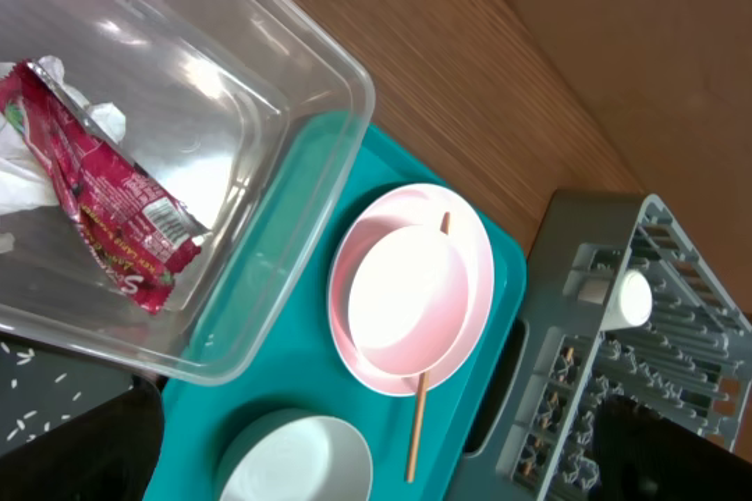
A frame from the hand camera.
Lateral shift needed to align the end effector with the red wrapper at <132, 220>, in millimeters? 144 mm to the left.
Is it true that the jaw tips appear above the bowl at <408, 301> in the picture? No.
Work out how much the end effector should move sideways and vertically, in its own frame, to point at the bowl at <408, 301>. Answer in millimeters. 25 mm to the right, then 145 mm down.
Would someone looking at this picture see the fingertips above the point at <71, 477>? Yes.
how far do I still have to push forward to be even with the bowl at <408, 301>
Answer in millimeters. ~273 mm.
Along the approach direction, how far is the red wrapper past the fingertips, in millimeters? ~173 mm.
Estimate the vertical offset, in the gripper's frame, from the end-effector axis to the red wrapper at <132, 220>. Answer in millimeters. 27 mm down.
